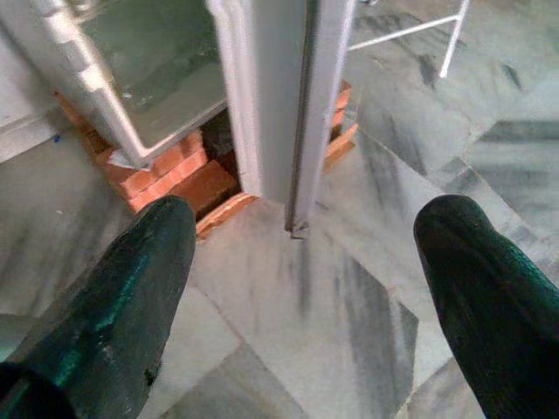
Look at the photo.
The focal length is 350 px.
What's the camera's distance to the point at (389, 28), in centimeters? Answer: 117.9 cm
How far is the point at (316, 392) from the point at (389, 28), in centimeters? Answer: 112.0 cm
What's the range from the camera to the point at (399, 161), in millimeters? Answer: 941 mm
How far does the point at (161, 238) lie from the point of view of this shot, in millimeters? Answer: 77 mm
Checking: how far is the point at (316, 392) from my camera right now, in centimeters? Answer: 69.3 cm
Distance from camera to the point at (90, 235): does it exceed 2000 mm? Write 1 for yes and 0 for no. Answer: 0
